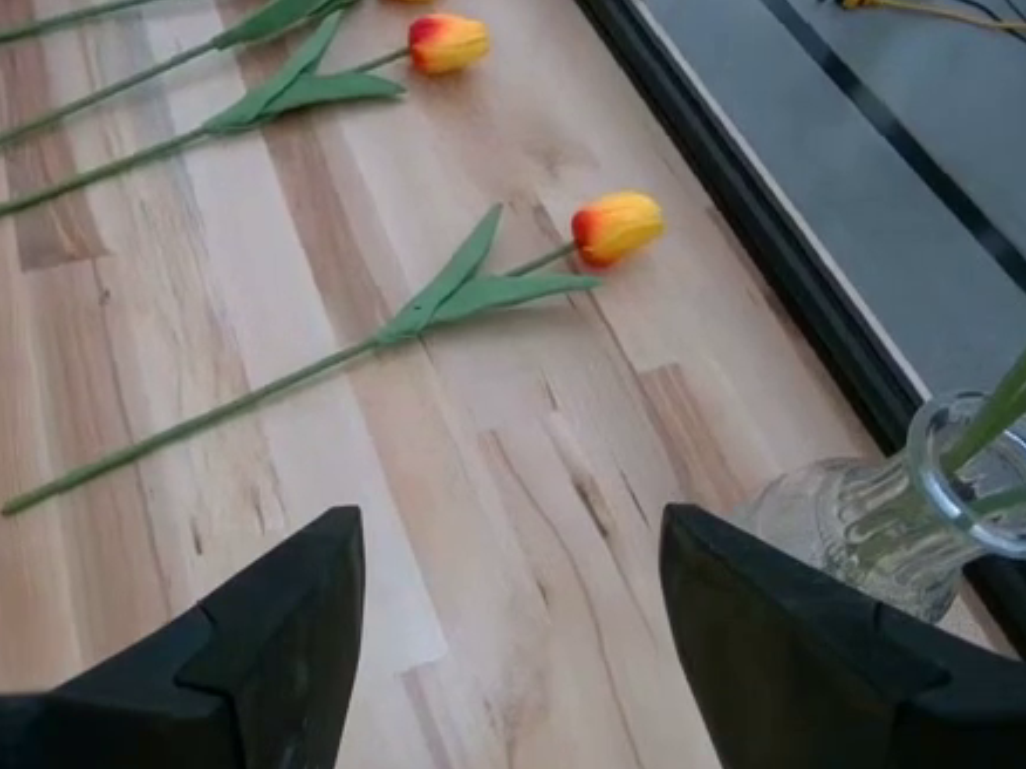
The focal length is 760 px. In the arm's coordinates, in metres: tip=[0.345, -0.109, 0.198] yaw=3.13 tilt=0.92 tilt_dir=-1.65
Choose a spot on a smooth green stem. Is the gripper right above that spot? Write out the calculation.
Smooth green stem: pixel (190, 427)
Where the gripper would land: (423, 749)
Error right in the picture: about -0.104 m
Error up in the picture: about 0.125 m
Picture right, in the arm's axes = (cos(yaw), sin(yaw)) = (cos(3.13), sin(3.13)) = (-1.000, 0.012)
Picture up, in the arm's axes = (-sin(yaw), cos(yaw)) = (-0.012, -1.000)
Move = error right * picture right + error up * picture up = -0.104 * (-1.000, 0.012) + 0.125 * (-0.012, -1.000) = (0.102, -0.126) m
New position = tip + move = (0.345, -0.109) + (0.102, -0.126) = (0.447, -0.235) m
Length of the move = sqrt(0.102^2 + (-0.126)^2) = 0.162 m
Lined up (within 0.02 m)? 0.162 >= 0.02, so no
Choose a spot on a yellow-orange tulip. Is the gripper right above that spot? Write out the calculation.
Yellow-orange tulip: pixel (617, 223)
Where the gripper would land: (423, 749)
Error right in the picture: about 0.086 m
Error up in the picture: about 0.233 m
Picture right, in the arm's axes = (cos(yaw), sin(yaw)) = (cos(3.13), sin(3.13)) = (-1.000, 0.012)
Picture up, in the arm's axes = (-sin(yaw), cos(yaw)) = (-0.012, -1.000)
Move = error right * picture right + error up * picture up = 0.086 * (-1.000, 0.012) + 0.233 * (-0.012, -1.000) = (-0.089, -0.232) m
New position = tip + move = (0.345, -0.109) + (-0.089, -0.232) = (0.256, -0.341) m
Length of the move = sqrt((-0.089)^2 + (-0.232)^2) = 0.248 m
Lined up (within 0.02 m)? 0.248 >= 0.02, so no
